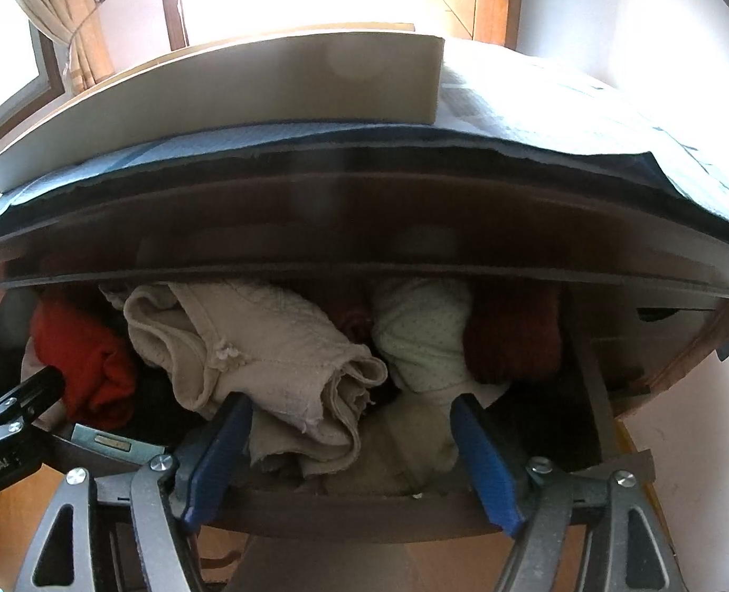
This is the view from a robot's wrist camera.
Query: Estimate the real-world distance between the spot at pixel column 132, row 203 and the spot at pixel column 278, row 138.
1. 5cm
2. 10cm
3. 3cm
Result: 1
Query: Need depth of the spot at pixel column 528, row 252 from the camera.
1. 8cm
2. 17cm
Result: 1
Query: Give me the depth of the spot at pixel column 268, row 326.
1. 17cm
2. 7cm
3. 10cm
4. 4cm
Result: 3
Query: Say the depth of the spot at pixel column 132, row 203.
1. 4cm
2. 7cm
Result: 2
